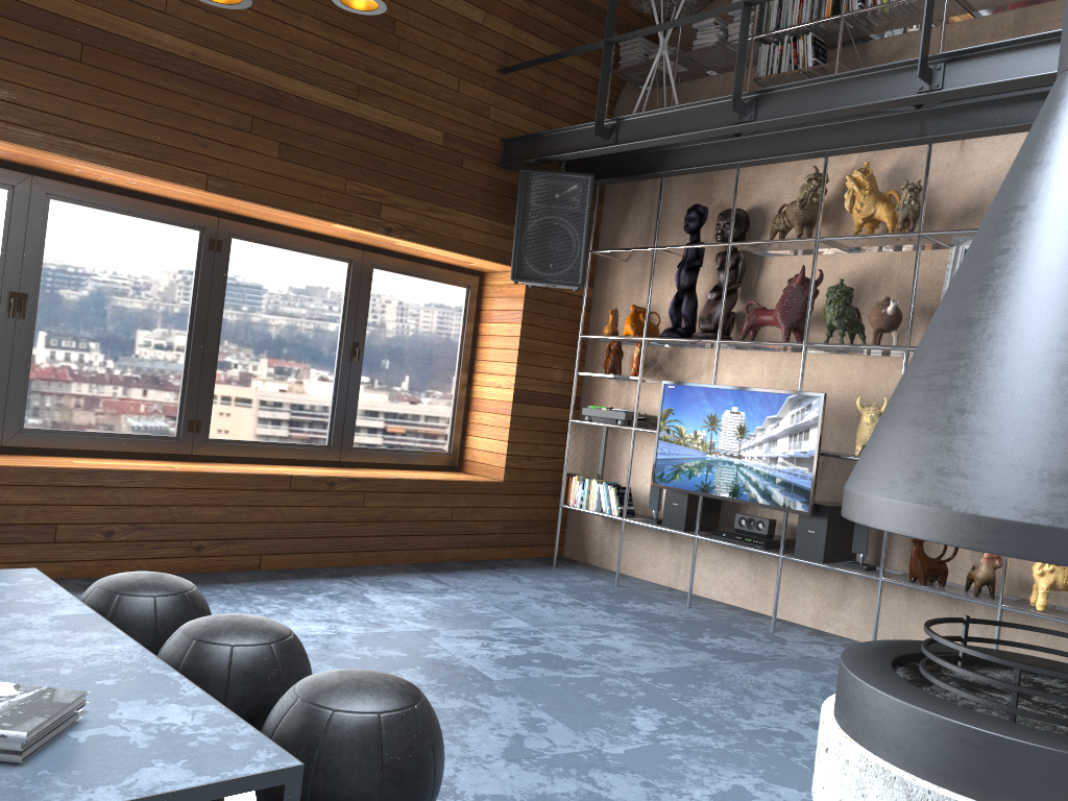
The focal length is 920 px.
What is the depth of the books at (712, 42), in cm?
579.9
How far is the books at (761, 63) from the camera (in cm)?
546.2
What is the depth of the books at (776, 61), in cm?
539.6
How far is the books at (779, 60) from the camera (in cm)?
535.8
